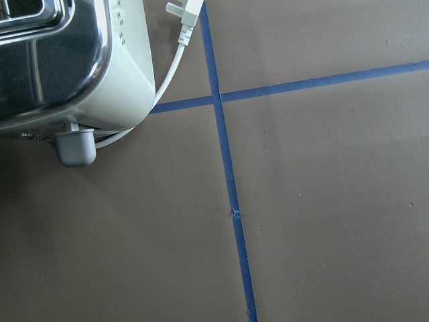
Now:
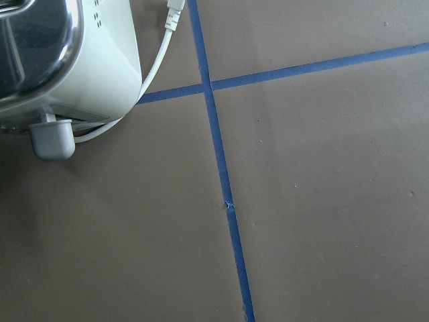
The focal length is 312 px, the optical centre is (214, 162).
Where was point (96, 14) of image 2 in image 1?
[121, 33]
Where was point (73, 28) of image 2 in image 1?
[103, 47]
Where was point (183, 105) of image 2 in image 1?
[193, 116]
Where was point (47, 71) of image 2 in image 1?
[78, 86]
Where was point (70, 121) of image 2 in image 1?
[92, 130]
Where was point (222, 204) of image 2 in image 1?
[228, 211]
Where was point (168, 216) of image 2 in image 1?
[176, 221]
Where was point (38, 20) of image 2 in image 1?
[72, 40]
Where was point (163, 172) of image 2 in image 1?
[172, 179]
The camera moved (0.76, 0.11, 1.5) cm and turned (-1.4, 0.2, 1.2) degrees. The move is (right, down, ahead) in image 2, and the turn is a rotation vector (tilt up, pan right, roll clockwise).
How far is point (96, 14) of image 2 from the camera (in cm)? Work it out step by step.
Match in image 1: (121, 33)
Lens distortion: small
Corrected for the turn = (121, 33) rotated by (1.4, -0.2, -1.2) degrees = (116, 26)
Parallax in x = 116 - 96 = 20 px
Pixels from centre = 116 - 214 = -98 px
Depth = (focal length * move right - pixels from centre * move ahead) / parallax = (312 * 0.76 - (-98) * 1.5) / 20 = (237.12 - (-147)) / 20 = 384.12 / 20 = 19.2 cm
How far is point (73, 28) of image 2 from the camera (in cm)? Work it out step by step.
Match in image 1: (103, 47)
Lens distortion: small
Corrected for the turn = (103, 47) rotated by (1.4, -0.2, -1.2) degrees = (98, 41)
Parallax in x = 98 - 73 = 25 px
Pixels from centre = 98 - 214 = -116 px
Depth = (focal length * move right - pixels from centre * move ahead) / parallax = (312 * 0.76 - (-116) * 1.5) / 25 = (237.12 - (-174)) / 25 = 411.12 / 25 = 16.4 cm
